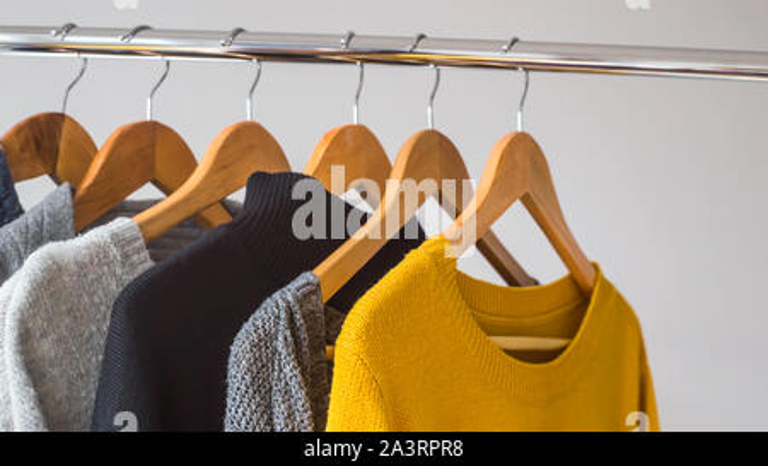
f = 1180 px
Guess how far pixel column 492, row 197 is from the lens.
Answer: around 109.8 cm
How far away does the yellow knit sweater at column 468, row 372 sit from the point where this was shot?
Answer: around 103.2 cm
Tell me the distance between the camera and pixel column 260, row 256.
Answer: around 101.0 cm
Camera distance of pixel column 202, row 388?
Answer: around 95.7 cm
